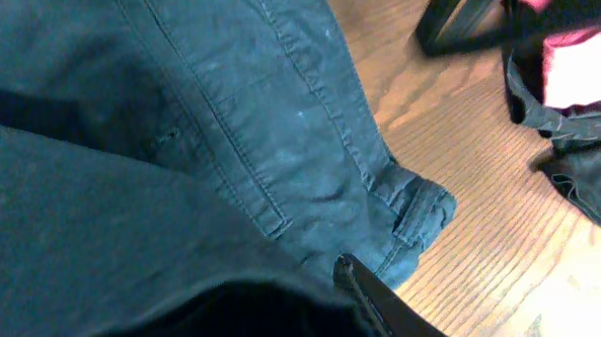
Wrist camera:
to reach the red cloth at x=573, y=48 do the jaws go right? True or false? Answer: True
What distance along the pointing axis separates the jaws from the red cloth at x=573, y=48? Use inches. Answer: About 8 in
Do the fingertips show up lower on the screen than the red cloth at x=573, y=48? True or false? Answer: True
